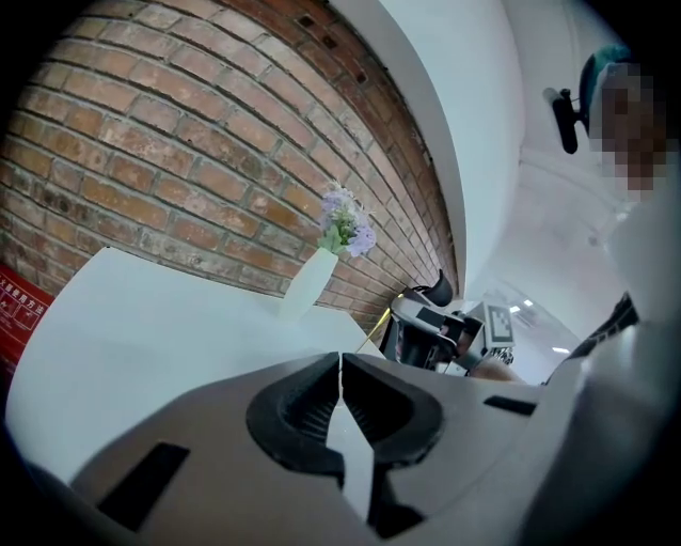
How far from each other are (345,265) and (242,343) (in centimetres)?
40.0

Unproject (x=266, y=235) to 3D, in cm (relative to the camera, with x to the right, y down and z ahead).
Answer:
(-18.0, -9.1, 36.6)

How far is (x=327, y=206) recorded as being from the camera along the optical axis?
298mm

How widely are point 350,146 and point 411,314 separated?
417 millimetres

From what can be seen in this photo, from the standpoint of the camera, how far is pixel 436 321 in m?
0.198

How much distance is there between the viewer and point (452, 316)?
194 mm

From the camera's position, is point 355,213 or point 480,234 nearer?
point 355,213

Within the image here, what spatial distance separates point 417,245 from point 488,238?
1183 millimetres

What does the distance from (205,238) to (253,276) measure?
0.500 ft

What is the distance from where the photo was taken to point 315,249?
0.466 meters

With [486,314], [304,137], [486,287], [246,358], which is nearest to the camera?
[486,314]

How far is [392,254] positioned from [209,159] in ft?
2.270

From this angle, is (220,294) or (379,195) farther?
(379,195)

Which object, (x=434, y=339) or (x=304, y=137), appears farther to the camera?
(x=304, y=137)

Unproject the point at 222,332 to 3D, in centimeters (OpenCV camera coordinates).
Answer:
(-22.3, 11.3, 25.5)

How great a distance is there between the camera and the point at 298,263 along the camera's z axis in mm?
458

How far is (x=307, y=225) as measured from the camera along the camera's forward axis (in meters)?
0.415

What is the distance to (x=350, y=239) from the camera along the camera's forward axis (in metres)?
0.312

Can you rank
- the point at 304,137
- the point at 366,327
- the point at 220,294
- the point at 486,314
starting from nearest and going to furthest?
the point at 486,314 < the point at 304,137 < the point at 220,294 < the point at 366,327

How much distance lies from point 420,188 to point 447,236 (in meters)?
0.557

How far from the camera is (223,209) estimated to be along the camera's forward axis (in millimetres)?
284

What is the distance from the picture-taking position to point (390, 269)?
75.3cm

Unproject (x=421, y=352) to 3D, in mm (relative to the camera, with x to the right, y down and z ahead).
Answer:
(133, 130, 234)
